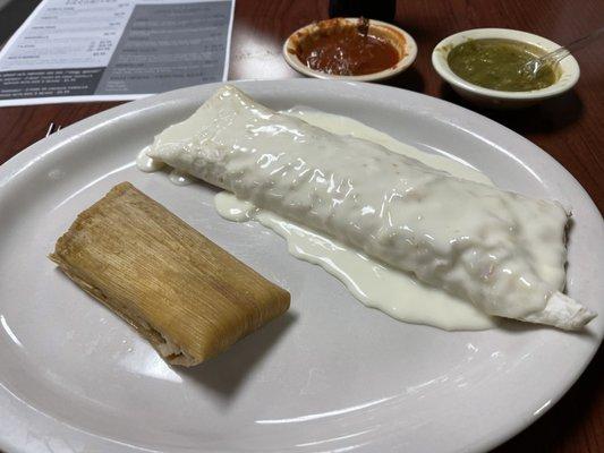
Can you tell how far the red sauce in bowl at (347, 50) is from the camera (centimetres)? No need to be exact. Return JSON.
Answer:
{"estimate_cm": 61}
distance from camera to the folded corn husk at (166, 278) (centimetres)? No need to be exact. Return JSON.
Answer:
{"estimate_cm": 43}
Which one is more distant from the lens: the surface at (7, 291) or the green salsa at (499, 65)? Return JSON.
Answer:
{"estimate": "green salsa at (499, 65)"}
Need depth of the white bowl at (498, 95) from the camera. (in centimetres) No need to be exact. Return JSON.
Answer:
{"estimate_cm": 54}
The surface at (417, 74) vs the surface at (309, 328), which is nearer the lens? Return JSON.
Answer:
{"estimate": "surface at (309, 328)"}
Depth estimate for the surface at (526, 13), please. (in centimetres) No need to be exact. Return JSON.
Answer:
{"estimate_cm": 70}
